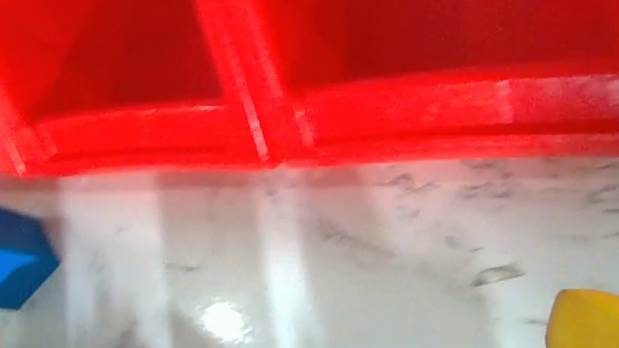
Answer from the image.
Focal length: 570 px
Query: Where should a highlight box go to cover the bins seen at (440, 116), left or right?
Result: right
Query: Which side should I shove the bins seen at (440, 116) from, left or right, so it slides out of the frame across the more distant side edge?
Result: right
